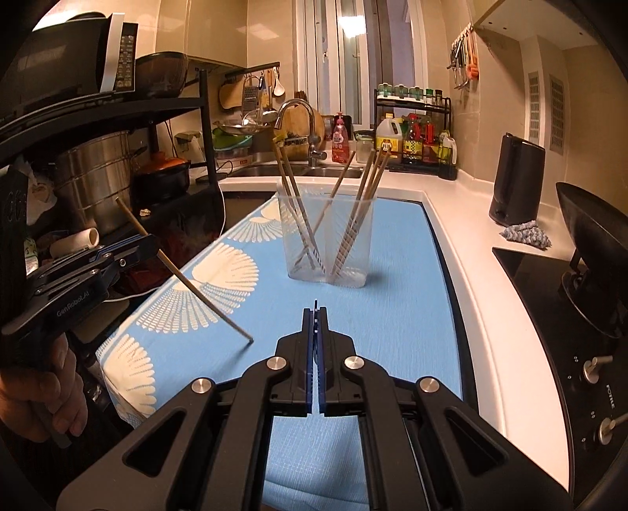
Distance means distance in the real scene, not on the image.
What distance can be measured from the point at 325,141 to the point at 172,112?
2.789 feet

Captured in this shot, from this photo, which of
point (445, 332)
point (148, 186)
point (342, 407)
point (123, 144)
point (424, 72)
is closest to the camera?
point (342, 407)

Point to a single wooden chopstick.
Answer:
[200,295]

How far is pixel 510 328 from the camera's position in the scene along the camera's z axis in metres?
0.22

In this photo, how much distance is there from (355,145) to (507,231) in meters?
1.02

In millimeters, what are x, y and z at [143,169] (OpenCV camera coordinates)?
(-620, -317, 670)

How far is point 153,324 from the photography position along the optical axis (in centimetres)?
31.8

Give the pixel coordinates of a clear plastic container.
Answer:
(327,252)

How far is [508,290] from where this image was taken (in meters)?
0.28

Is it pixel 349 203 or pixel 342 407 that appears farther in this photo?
pixel 349 203

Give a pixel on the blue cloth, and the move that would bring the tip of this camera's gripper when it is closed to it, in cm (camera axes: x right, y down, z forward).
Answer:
[393, 315], offset (11.8, 5.0, 21.2)

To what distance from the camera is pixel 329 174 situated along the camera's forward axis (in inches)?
46.97

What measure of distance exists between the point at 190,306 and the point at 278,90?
1.34 metres

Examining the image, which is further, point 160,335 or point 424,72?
point 424,72

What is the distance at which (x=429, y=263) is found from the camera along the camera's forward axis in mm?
450

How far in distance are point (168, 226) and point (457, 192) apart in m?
1.13

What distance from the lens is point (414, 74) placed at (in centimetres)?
100.8

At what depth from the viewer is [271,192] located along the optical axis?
0.91 meters

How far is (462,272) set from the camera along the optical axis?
33.2cm

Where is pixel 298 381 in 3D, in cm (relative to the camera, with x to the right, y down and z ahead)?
(-0.5, 4.2, 7.4)
